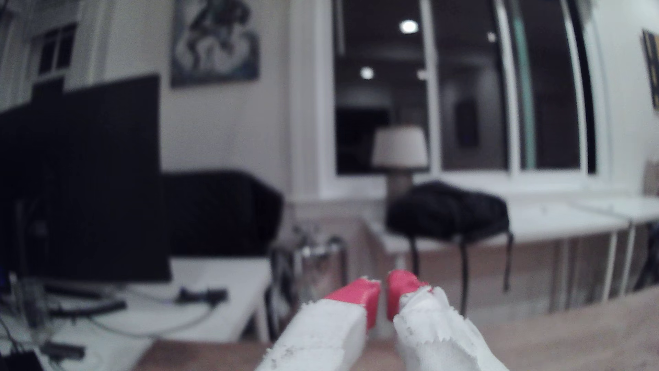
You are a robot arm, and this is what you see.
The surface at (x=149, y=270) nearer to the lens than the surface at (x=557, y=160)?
Yes.
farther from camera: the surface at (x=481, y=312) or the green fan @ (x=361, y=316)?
No green fan in this image.
